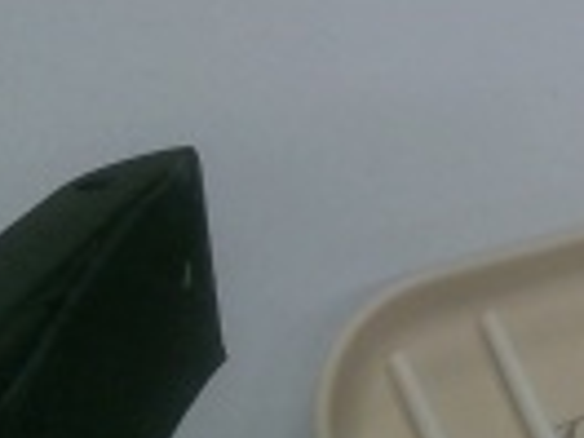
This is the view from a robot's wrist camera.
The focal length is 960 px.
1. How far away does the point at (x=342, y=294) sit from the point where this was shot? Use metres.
0.213 m
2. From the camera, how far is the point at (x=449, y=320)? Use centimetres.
20.4 cm
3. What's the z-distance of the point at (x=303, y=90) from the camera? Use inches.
9.8 in
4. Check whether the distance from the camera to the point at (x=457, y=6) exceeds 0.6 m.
Nope
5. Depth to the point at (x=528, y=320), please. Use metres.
0.206 m
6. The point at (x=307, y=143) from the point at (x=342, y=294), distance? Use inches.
1.7 in
